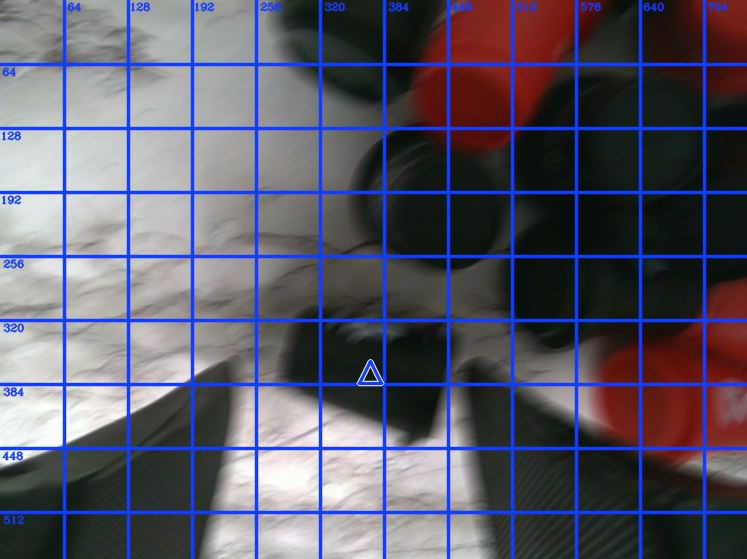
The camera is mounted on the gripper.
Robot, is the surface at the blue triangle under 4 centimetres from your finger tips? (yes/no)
Yes
